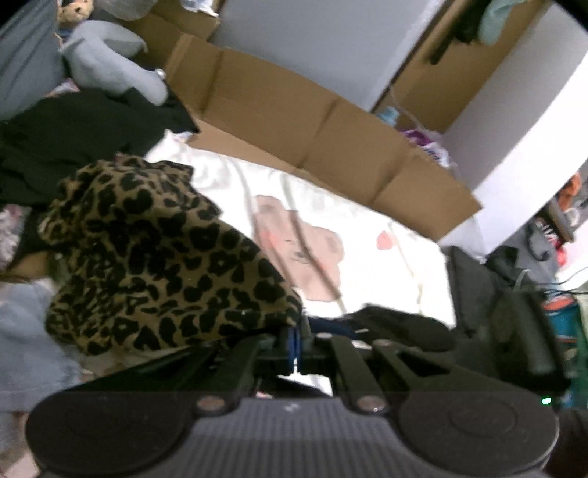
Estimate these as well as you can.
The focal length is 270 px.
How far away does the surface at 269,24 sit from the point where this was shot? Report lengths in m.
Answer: about 0.466 m
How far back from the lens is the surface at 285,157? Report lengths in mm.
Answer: about 669 mm
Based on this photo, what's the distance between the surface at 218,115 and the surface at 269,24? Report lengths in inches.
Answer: about 10.9 in
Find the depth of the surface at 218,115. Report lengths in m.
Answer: about 0.620 m
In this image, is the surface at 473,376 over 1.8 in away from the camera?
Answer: yep
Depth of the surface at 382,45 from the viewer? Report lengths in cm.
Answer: about 46.3 cm
